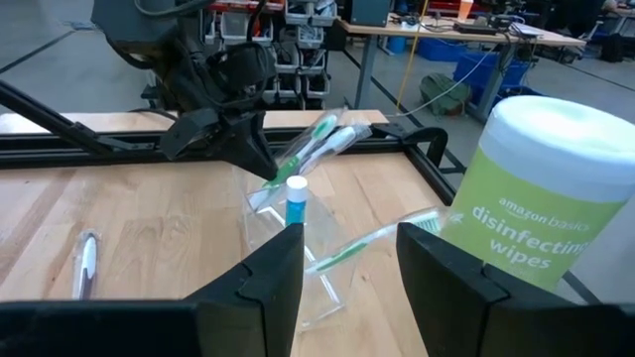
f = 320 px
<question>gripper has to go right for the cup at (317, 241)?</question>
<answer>No.</answer>
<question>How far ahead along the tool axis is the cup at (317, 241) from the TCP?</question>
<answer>Something like 10 inches.</answer>
